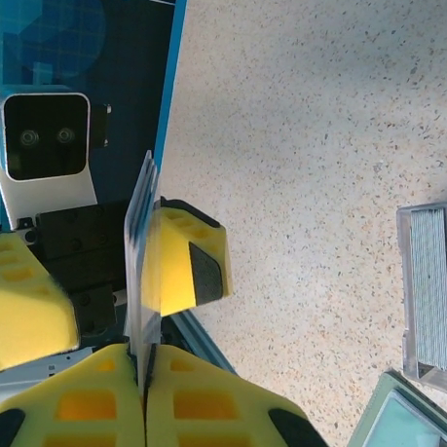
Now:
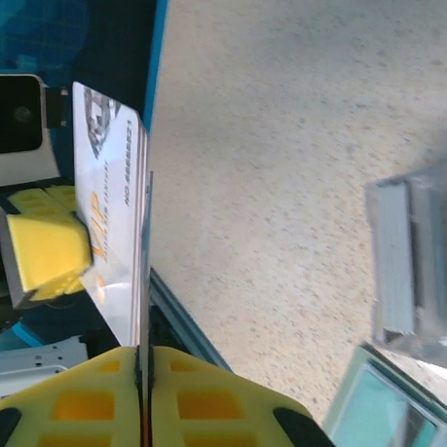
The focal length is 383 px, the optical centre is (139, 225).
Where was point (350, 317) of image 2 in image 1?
[375, 342]
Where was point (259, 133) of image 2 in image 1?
[280, 148]
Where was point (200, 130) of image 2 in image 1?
[217, 142]
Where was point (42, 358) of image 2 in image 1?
[55, 369]
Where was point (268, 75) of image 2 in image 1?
[290, 89]
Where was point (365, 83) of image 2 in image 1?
[395, 101]
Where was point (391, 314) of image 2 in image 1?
[426, 346]
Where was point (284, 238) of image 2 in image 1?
[305, 255]
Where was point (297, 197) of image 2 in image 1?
[319, 214]
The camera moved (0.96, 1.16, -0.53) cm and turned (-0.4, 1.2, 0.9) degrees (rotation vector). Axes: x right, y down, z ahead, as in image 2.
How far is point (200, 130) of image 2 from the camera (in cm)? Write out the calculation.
Match in image 1: (217, 142)
Lens distortion: small
Without the rotation = (217, 142) rotated by (0.4, -1.2, -0.9) degrees = (207, 138)
Disparity in y = 138 - 130 = 8 px, too small to triangulate
Estimated depth ≈ 54.3 cm
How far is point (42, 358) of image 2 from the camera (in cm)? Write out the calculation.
Match in image 1: (55, 369)
Lens distortion: small
Without the rotation = (55, 369) rotated by (0.4, -1.2, -0.9) degrees = (49, 368)
Disparity in y = 368 - 358 = 10 px
Pixels from centre = 368 - 225 = 143 px
Depth = (focal length · move down - pixels from centre · move ahead) / disparity = (383 · 1.16 - 143 · (-0.53)) / 10 = (444.28 - (-75.79)) / 10 = 520.07 / 10 = 52.0 cm
